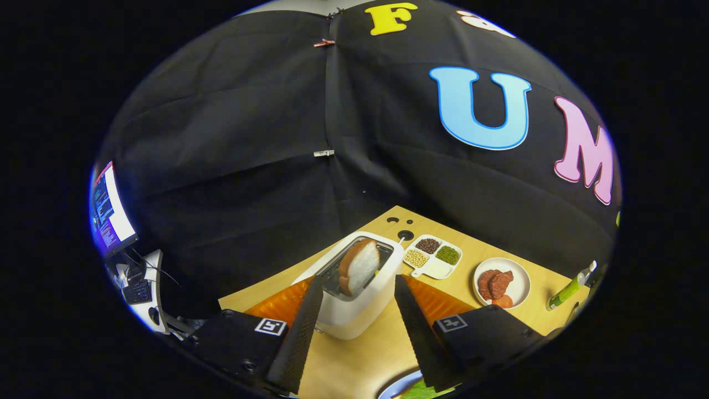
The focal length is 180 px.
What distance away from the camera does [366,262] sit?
245 millimetres

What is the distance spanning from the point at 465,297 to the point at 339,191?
795mm

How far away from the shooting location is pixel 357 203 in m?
0.974

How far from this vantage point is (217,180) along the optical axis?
20.71 inches

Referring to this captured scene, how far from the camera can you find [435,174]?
60.4 cm

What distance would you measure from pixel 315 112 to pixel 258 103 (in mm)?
279

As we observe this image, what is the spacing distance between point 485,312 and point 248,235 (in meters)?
0.854

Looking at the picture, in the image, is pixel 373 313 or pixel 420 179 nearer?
pixel 373 313

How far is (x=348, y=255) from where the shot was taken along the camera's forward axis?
0.233 metres

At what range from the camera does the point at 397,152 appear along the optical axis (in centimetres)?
67.9

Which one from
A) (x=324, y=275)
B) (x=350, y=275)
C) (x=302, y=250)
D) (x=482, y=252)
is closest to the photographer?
(x=350, y=275)

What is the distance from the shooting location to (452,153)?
0.519m

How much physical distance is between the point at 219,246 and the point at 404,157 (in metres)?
0.894

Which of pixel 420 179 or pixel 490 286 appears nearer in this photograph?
pixel 490 286

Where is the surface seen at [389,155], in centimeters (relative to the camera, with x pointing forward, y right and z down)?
(71.6, 12.4, -24.1)

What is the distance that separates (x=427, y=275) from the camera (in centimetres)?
42.0

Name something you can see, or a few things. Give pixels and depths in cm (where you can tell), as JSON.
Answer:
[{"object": "round white plate", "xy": [519, 288]}, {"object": "monitor", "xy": [110, 210]}, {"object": "keyboard", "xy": [137, 291]}, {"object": "white divided tray", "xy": [433, 270], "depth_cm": 42.4}, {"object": "green bottle", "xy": [568, 291]}, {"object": "orange mat", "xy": [282, 302], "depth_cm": 9.5}]

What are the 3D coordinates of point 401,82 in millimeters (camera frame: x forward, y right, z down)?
(489, 151, -513)
